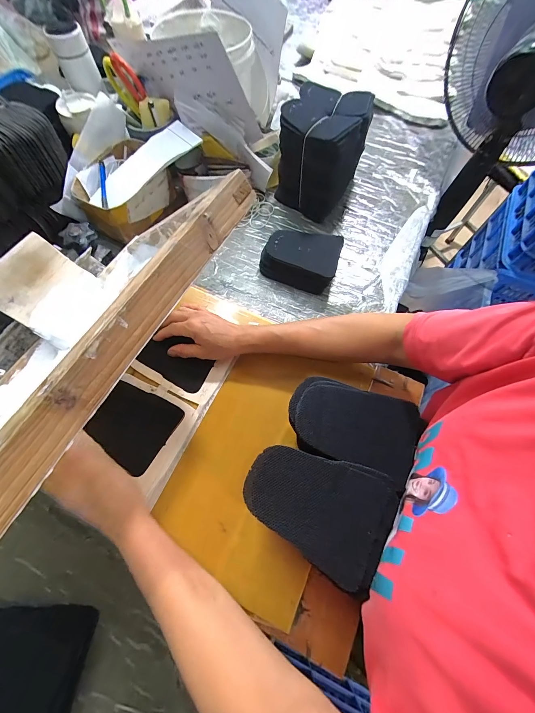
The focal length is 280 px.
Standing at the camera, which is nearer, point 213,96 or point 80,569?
point 80,569

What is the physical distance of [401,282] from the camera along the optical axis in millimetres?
536

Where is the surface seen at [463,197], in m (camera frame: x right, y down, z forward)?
(0.495, -0.400, 0.698)

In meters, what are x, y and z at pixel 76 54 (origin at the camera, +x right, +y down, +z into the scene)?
(-0.343, -0.543, 0.499)

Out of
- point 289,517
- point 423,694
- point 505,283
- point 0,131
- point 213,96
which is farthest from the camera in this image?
point 505,283

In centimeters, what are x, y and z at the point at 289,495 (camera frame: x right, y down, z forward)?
(2.3, 14.6, 29.0)

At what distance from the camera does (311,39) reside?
112.4 cm

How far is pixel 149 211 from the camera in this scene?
0.569 meters

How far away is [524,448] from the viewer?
193 mm

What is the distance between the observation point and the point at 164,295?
0.217m

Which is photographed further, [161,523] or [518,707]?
[161,523]

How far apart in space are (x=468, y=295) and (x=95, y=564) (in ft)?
3.272

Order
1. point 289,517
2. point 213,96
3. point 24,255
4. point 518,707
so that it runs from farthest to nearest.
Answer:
point 213,96
point 24,255
point 289,517
point 518,707

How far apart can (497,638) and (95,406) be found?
0.263m

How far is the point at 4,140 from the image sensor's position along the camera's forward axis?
43.8 cm

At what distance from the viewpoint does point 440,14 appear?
1.199 metres

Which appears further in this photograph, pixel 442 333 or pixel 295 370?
pixel 295 370

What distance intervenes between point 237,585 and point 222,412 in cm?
19.8

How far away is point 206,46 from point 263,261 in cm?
34.2

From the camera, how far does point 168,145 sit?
56.1cm

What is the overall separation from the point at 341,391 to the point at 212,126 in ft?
1.883

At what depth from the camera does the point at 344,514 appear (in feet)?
0.926

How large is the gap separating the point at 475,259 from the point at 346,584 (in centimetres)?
111.3
